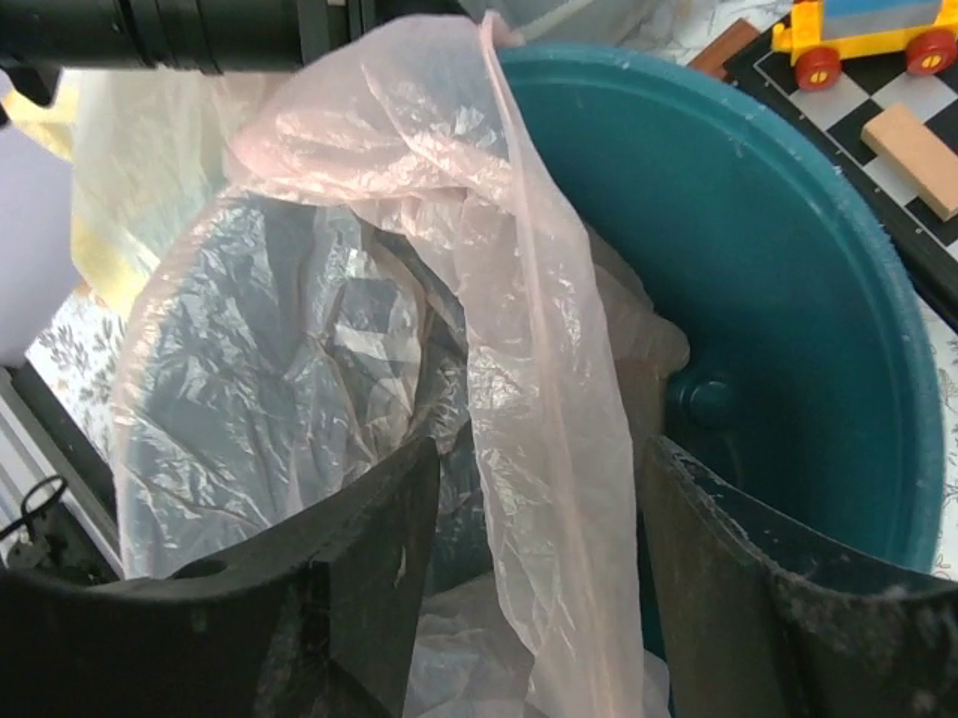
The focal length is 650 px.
Should someone who says the wooden block at <898, 138> appears right of the gripper in the wrist camera view be corrected?
A. yes
B. no
B
To set a sponge in the opposite half of the image from the wooden block at <898, 138>, should the robot put it in the right or left half?
A. left
B. right
A
